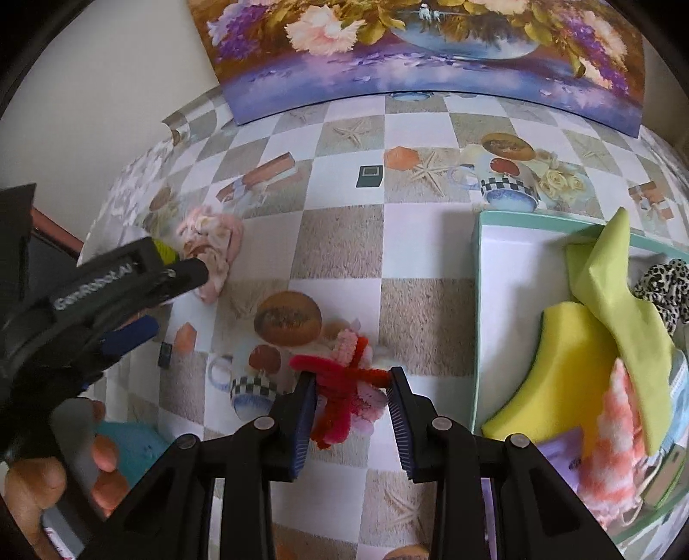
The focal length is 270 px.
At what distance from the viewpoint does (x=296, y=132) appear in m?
0.24

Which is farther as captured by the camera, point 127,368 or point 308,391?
point 127,368

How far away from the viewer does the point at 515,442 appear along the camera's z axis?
2.47 inches

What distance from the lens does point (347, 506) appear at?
131 millimetres

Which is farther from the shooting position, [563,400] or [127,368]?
[127,368]

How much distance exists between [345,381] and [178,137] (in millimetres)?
501

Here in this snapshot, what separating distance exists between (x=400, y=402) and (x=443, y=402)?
0.198ft

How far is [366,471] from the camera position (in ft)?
0.45

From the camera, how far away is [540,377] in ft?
0.34

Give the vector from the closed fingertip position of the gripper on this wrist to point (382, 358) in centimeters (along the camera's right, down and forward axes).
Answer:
(1.9, -0.4, 2.6)

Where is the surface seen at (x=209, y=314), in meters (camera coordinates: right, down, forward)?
(-0.115, 0.009, 0.197)

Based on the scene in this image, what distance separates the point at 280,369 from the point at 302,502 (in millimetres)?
95

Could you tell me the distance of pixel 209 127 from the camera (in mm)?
312

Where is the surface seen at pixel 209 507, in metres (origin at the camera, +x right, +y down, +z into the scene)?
(-0.041, 0.060, 0.052)

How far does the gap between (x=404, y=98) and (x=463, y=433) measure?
12.15 inches

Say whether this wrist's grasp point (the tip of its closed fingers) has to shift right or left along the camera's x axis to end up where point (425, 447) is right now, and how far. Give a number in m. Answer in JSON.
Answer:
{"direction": "right", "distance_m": 0.023}

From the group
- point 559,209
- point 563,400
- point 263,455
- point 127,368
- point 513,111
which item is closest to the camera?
point 263,455

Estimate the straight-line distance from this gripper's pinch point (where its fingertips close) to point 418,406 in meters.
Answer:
0.05

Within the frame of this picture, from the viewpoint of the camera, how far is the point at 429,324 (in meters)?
0.15

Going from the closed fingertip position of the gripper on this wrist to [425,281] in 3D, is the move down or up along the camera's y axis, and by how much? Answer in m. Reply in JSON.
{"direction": "up", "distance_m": 0.050}

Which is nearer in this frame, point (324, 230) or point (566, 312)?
point (566, 312)

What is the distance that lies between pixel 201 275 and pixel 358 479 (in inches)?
6.10

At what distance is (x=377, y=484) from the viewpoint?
0.434 ft

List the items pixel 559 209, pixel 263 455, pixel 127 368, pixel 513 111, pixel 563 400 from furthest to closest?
pixel 127 368
pixel 513 111
pixel 559 209
pixel 563 400
pixel 263 455

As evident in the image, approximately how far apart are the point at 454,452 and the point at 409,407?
0.090 ft

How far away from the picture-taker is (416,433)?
7.6cm

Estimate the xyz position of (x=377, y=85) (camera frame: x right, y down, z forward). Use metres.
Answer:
(0.032, -0.247, 0.223)
